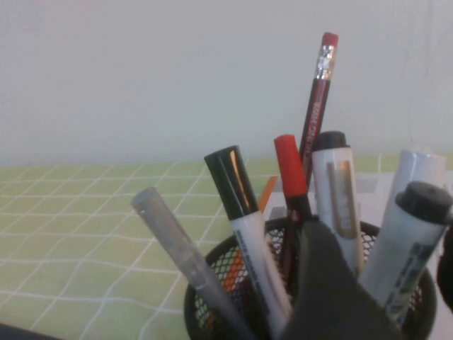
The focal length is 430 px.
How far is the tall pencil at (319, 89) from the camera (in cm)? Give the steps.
Physical size: about 6.1 cm
Edge pixels: (303, 169), (331, 33)
Apparent size = sqrt((331 - 303)^2 + (169 - 33)^2) = 139 px
Depth = focal length * physical size / apparent size = 430 * 6.1 / 139 = 18.9 cm
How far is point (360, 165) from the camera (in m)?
0.460
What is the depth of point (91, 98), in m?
0.558
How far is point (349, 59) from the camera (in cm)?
43.6
